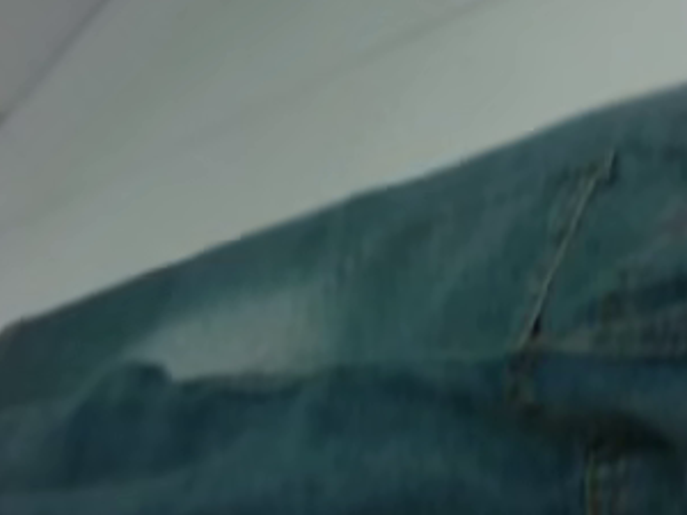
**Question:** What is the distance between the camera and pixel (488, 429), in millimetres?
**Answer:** 344 millimetres.

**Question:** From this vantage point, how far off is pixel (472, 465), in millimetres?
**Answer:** 340 millimetres.

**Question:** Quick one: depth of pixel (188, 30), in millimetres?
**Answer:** 968 millimetres.

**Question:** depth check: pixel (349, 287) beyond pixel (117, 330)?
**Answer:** No.

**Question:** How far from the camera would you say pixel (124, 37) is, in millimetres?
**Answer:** 1091 millimetres.

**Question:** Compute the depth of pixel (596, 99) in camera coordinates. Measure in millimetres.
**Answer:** 479 millimetres.

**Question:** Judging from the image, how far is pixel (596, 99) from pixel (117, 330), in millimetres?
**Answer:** 239 millimetres.

